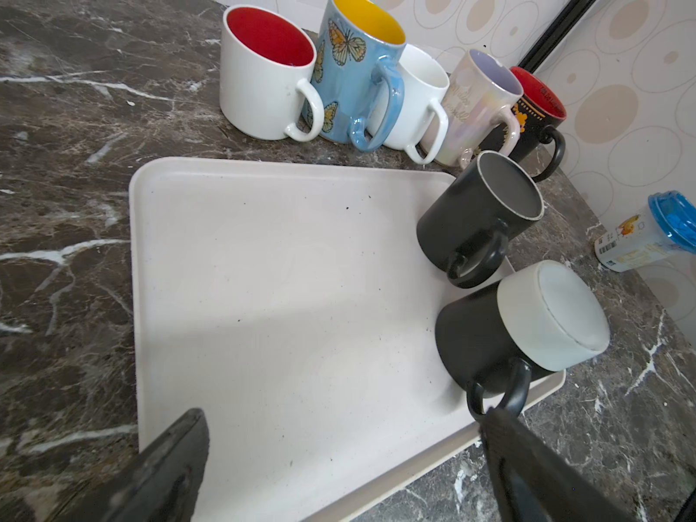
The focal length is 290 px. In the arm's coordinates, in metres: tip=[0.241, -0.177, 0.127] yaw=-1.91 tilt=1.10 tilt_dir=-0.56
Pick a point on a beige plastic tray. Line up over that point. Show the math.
Beige plastic tray: at (291, 292)
Spot straight below the gripper: (271, 451)
Error right in the image ≈ 0.001 m
Error up in the image ≈ 0.104 m
Image right, in the arm's axes = (cos(yaw), sin(yaw)) = (cos(-1.91), sin(-1.91)) = (-0.333, -0.943)
Image up, in the arm's axes = (-sin(yaw), cos(yaw)) = (0.943, -0.333)
Move = error right * image right + error up * image up = 0.001 * (-0.333, -0.943) + 0.104 * (0.943, -0.333) = (0.098, -0.036) m
Goal = tip + move = (0.241, -0.177) + (0.098, -0.036) = (0.339, -0.213) m
Distance to move = sqrt(0.098^2 + (-0.036)^2) = 0.104 m
Already lined up (within 0.02 m)? 0.104 >= 0.02, so no
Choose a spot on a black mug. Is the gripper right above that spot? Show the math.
Black mug: at (526, 327)
Spot straight below the gripper: (271, 451)
Error right in the image ≈ 0.153 m
Error up in the image ≈ 0.068 m
Image right, in the arm's axes = (cos(yaw), sin(yaw)) = (cos(-1.91), sin(-1.91)) = (-0.333, -0.943)
Image up, in the arm's axes = (-sin(yaw), cos(yaw)) = (0.943, -0.333)
Move = error right * image right + error up * image up = 0.153 * (-0.333, -0.943) + 0.068 * (0.943, -0.333) = (0.013, -0.167) m
Goal = tip + move = (0.241, -0.177) + (0.013, -0.167) = (0.254, -0.344) m
Distance to move = sqrt(0.013^2 + (-0.167)^2) = 0.168 m
Lined up (within 0.02 m)? 0.168 >= 0.02, so no
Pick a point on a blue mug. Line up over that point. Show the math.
Blue mug: at (360, 42)
Spot straight below the gripper: (271, 451)
Error right in the image ≈ 0.020 m
Error up in the image ≈ 0.295 m
Image right, in the arm's axes = (cos(yaw), sin(yaw)) = (cos(-1.91), sin(-1.91)) = (-0.333, -0.943)
Image up, in the arm's axes = (-sin(yaw), cos(yaw)) = (0.943, -0.333)
Move = error right * image right + error up * image up = 0.020 * (-0.333, -0.943) + 0.295 * (0.943, -0.333) = (0.272, -0.117) m
Goal = tip + move = (0.241, -0.177) + (0.272, -0.117) = (0.513, -0.294) m
Distance to move = sqrt(0.272^2 + (-0.117)^2) = 0.296 m
Already lined up (within 0.02 m)? 0.296 >= 0.02, so no
